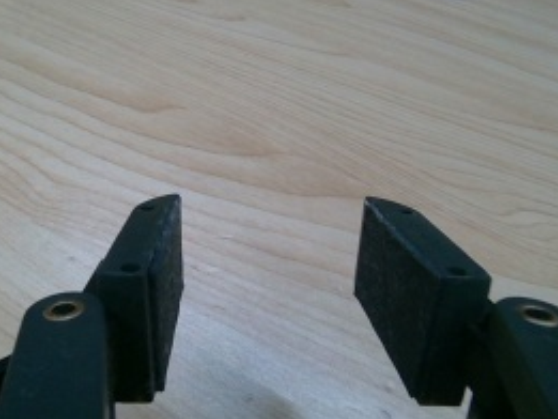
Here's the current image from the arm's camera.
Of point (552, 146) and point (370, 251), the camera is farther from point (552, 146).
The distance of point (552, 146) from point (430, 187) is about 8.0 centimetres.
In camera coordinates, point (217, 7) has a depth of 27.5 centimetres.
